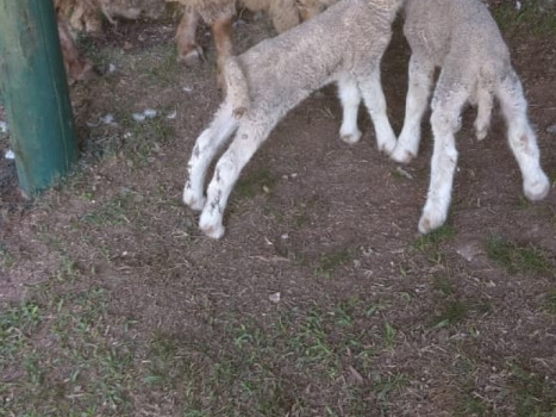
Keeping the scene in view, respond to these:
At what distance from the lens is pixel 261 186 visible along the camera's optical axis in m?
3.98

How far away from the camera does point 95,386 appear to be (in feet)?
9.63

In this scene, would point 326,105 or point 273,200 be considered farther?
point 326,105

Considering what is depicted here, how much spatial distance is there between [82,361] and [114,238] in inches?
30.8

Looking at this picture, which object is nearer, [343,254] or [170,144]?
[343,254]

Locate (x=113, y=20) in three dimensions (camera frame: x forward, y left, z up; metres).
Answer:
(5.27, 1.21, 1.38)

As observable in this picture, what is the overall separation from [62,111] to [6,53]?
1.42 ft

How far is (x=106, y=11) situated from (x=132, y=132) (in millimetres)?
1165

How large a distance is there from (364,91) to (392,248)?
93 cm

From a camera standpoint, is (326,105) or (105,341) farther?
(326,105)

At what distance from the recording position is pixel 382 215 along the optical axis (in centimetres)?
377

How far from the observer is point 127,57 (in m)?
5.19

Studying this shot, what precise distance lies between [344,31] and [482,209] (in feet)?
3.84

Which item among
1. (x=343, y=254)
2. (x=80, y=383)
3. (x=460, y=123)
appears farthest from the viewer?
(x=460, y=123)

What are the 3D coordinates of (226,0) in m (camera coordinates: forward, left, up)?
(4.50, 0.32, 1.30)

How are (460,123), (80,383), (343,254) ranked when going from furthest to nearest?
(460,123)
(343,254)
(80,383)

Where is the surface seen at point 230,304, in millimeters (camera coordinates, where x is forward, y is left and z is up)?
(3293, 219, -441)

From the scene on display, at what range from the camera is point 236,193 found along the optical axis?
391cm

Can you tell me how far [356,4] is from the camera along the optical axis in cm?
371

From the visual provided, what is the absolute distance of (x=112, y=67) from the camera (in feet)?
16.5

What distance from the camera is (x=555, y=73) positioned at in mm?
4880

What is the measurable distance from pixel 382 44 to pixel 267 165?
0.94m

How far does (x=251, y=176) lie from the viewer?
4050mm
